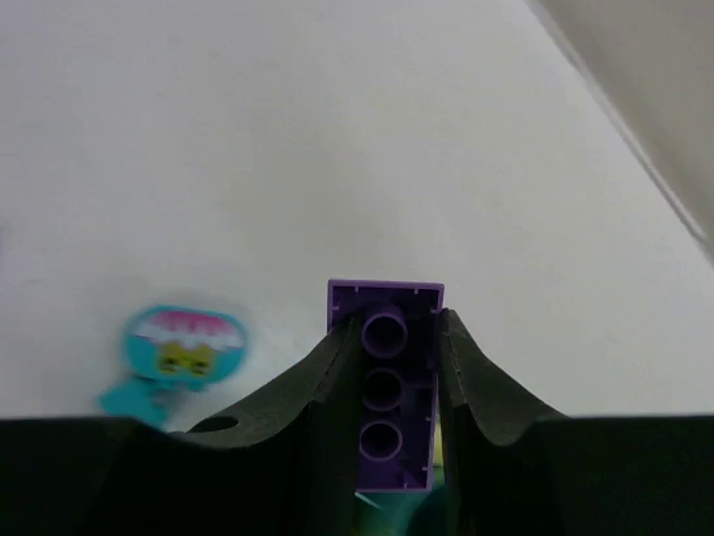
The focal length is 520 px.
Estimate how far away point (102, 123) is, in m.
0.314
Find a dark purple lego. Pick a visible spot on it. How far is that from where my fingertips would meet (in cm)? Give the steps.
Where the fingertips would meet: pixel (403, 324), depth: about 14.9 cm
Dark purple lego: pixel (399, 309), depth: about 14.5 cm
Ahead = object depth - fingertip depth = 14.5 - 14.9 = -0.4 cm
Right of the fingertips: about -0.1 cm
Down from the fingertips: about -0.5 cm
Total distance = sqrt(ahead^2 + right^2 + down^2) = sqrt((-0.4)^2 + (-0.1)^2 + (-0.5)^2) = 0.6 cm
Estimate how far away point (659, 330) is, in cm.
47.4
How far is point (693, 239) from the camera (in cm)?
53.0
